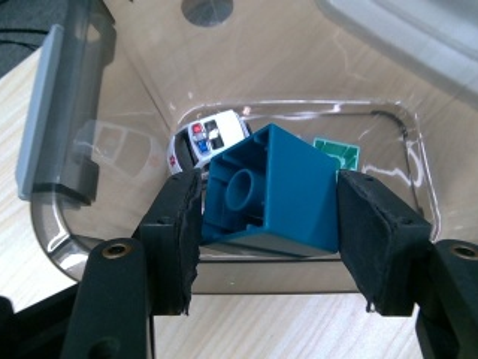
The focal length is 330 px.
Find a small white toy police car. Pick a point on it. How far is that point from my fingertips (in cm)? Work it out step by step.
Where the fingertips would meet: pixel (269, 200), depth ≈ 11.4 cm
Small white toy police car: pixel (212, 133), depth ≈ 21.5 cm
Ahead = object depth - fingertip depth = 21.5 - 11.4 = 10.1 cm
Right of the fingertips ≈ -2.9 cm
Down from the fingertips ≈ -3.8 cm
Distance = sqrt(ahead^2 + right^2 + down^2) = sqrt(10.1^2 + (-2.9)^2 + (-3.8)^2) = 11.2 cm
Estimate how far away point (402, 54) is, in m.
0.278
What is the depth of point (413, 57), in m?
0.276
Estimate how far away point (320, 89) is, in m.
0.274
